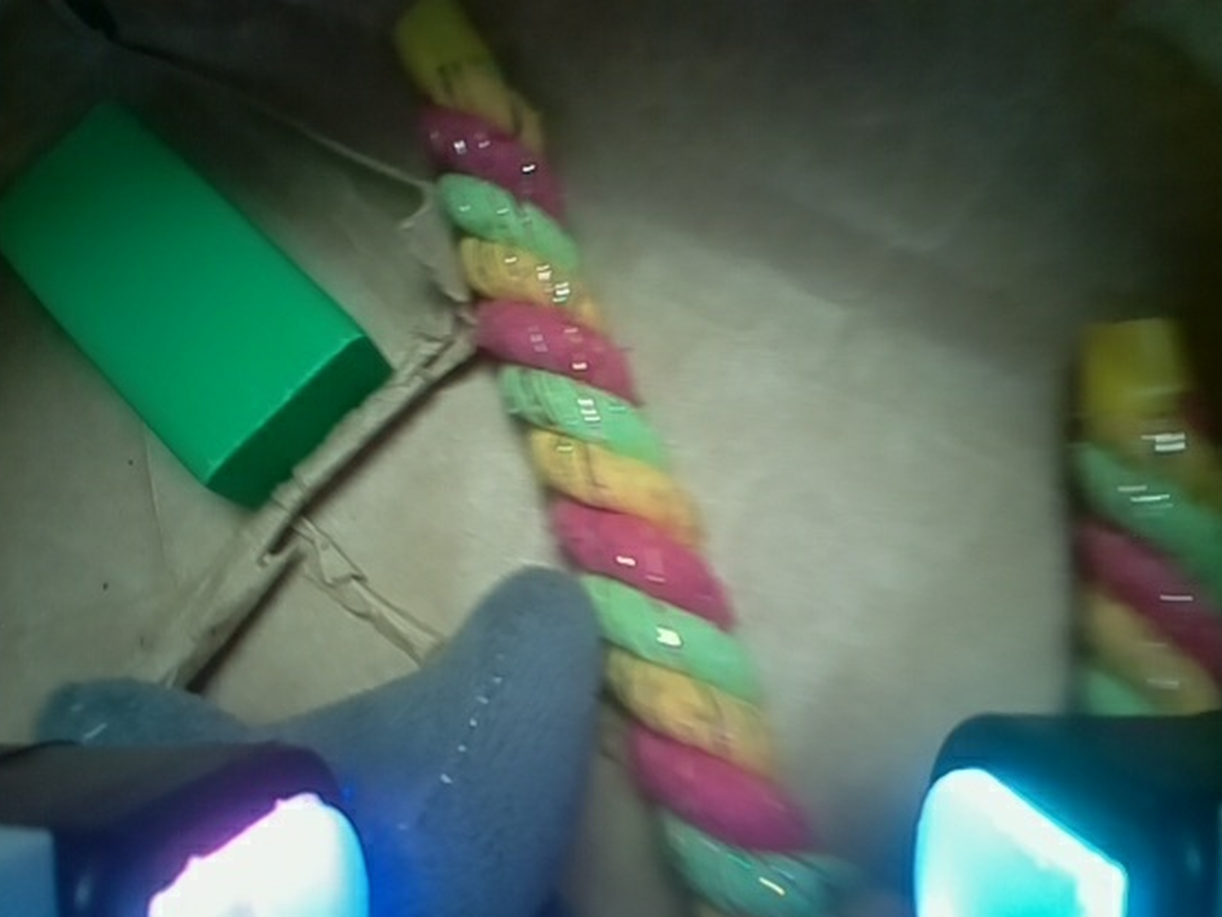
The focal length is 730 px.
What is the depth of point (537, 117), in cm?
10.4
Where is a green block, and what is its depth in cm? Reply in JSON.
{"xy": [234, 357], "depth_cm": 9.5}
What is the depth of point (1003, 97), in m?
0.09
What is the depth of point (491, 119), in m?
0.10
